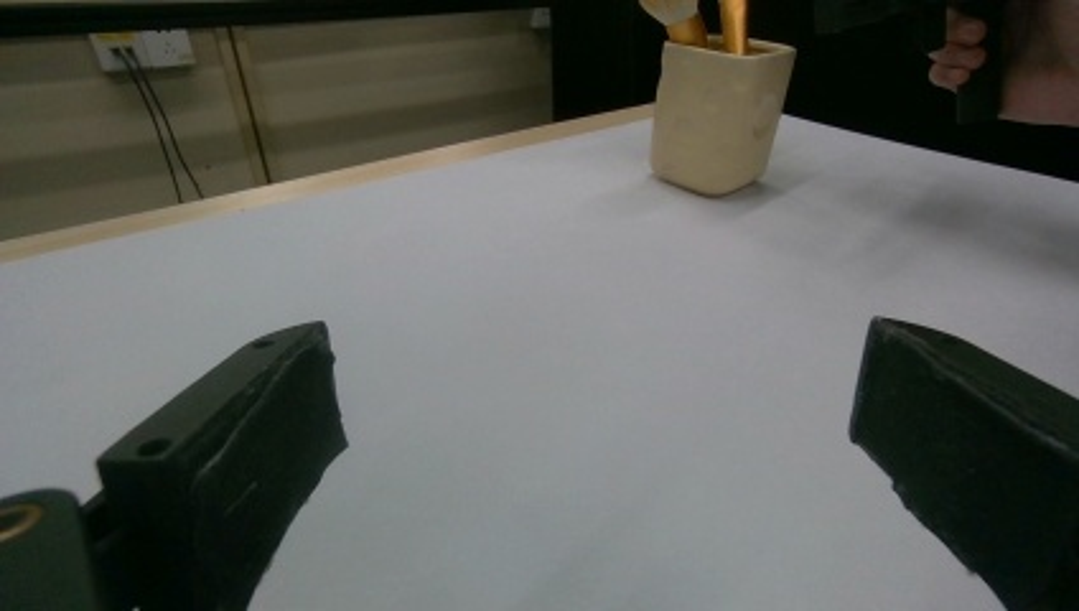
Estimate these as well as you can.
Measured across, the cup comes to 9.3cm.
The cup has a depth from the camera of 40.6cm.
